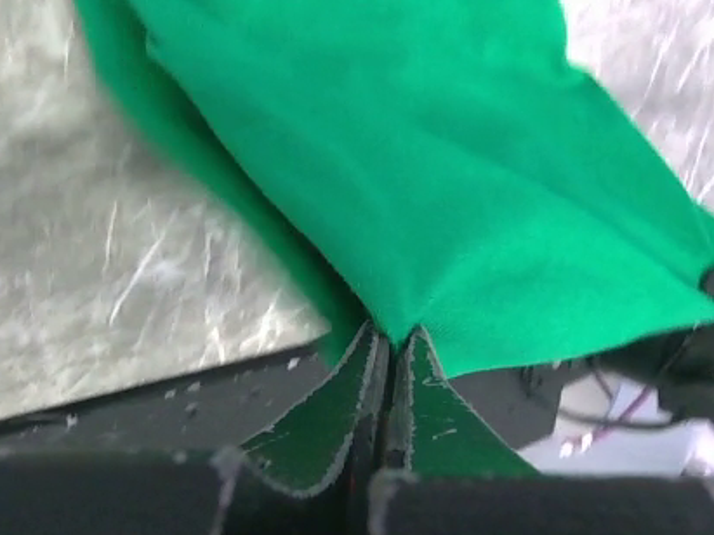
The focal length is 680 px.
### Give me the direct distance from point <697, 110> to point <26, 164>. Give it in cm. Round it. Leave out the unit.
52

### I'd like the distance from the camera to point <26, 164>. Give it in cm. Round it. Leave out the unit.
25

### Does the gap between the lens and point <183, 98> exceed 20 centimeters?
yep

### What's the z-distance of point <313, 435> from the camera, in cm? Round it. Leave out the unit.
9

